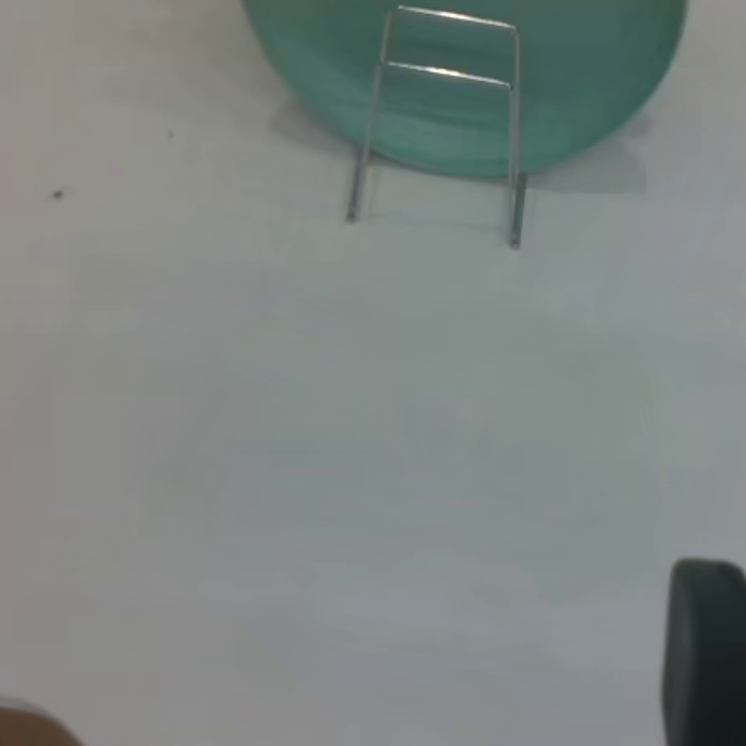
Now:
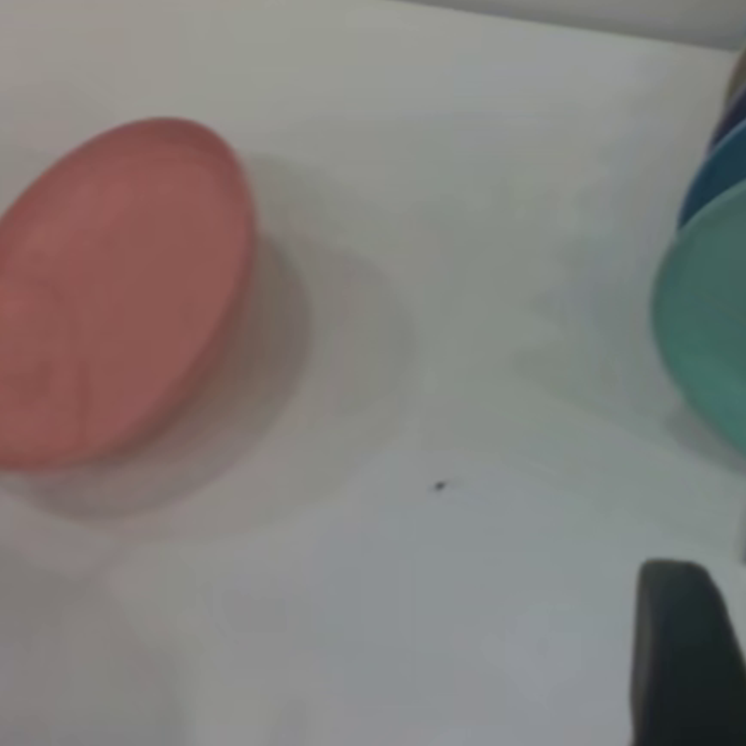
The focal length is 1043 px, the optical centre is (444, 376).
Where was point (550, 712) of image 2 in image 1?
[194, 357]
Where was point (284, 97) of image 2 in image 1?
out of view
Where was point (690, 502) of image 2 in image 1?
[298, 182]
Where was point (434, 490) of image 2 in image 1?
[54, 200]
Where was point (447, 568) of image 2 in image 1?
[78, 261]
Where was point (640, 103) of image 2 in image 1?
out of view
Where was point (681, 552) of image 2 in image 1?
[295, 221]
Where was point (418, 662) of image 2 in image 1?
[61, 340]
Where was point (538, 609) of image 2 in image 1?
[172, 281]
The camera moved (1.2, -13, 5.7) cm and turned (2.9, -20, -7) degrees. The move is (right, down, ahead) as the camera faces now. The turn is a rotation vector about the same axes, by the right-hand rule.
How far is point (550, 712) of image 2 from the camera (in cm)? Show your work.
Same point in image 1: (194, 357)
Lens distortion: small
With the camera's turn undone = (194, 357) rotated by (-2.9, 20, 7) degrees = (563, 402)
Disparity in y = 402 − 712 = -310 px
Pixels from centre = 402 − 376 = 26 px
Depth = (focal length × move down − pixels from centre × move ahead) / disparity = (1043 × (-13) − 26 × 5.7) / (-310) = (-13559 − 148.2) / (-310) = -13707.2 / (-310) = 44.2 cm
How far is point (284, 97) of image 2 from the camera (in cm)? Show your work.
Same point in image 1: out of view, so can't triangulate
Depth by eye ≈ 71.0 cm
